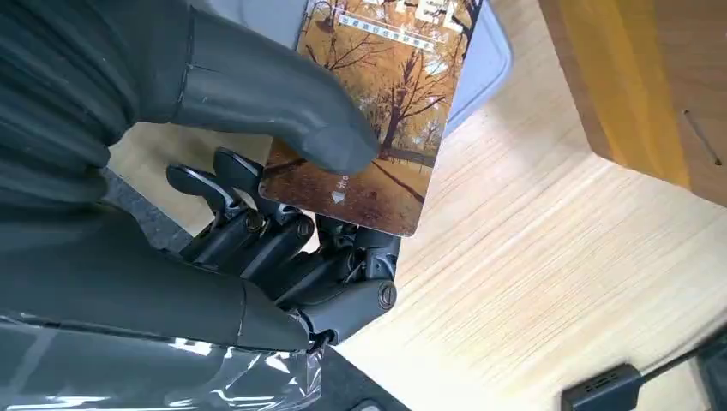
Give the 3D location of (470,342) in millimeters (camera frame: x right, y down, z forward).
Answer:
(81, 102, 283)

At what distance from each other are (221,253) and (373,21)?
0.105 metres

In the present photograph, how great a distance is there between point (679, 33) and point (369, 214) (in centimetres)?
12.4

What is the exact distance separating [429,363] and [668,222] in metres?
0.208

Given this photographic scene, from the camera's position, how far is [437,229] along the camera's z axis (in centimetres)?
23.6

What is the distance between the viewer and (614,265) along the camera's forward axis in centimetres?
27.9

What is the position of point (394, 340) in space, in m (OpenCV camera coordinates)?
(0.022, 0.094, 0.264)

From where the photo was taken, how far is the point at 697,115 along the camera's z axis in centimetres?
14.1

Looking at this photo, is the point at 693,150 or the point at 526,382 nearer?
the point at 693,150

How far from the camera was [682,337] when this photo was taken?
0.337 metres

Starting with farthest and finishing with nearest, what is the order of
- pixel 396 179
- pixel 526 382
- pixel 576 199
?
pixel 526 382 → pixel 576 199 → pixel 396 179

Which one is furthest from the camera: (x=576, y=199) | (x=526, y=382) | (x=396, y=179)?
(x=526, y=382)

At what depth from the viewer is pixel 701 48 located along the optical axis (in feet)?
0.403

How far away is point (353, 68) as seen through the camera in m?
0.127

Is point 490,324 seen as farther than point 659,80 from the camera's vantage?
Yes

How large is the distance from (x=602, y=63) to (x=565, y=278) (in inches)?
6.40

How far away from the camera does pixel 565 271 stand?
27.2 centimetres

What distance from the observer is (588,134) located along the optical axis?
0.732 feet

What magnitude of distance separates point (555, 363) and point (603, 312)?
0.058 m

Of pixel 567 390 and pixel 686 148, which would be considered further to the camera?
pixel 567 390

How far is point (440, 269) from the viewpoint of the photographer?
24.9cm

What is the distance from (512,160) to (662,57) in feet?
0.312

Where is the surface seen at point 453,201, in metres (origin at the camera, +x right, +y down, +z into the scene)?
(0.055, -0.004, 0.231)
